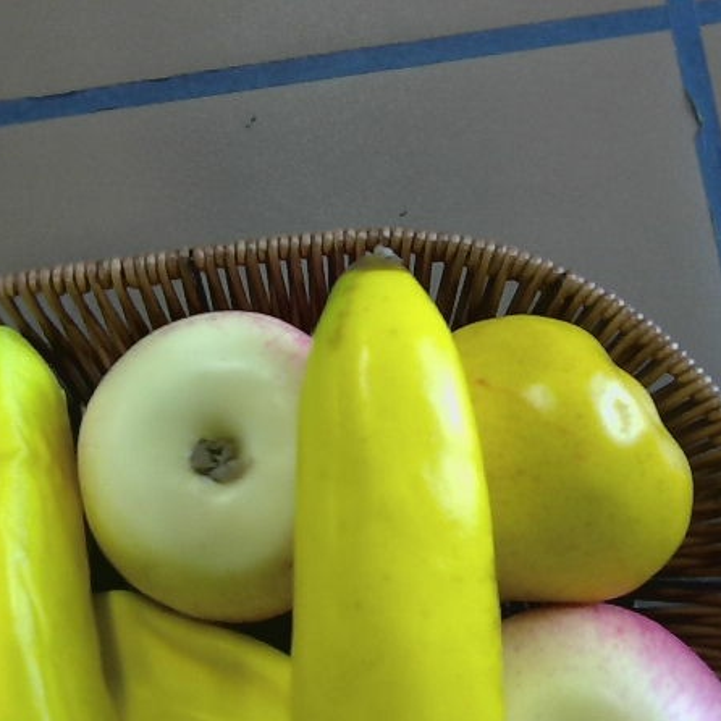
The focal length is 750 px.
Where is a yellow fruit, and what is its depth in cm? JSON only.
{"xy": [590, 482], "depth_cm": 16.6}
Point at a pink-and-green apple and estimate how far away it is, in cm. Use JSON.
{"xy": [188, 434], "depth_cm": 17.3}
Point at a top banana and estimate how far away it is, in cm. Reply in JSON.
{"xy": [396, 600], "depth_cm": 13.2}
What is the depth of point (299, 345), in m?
0.18
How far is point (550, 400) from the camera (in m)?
0.17
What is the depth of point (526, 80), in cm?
26.7
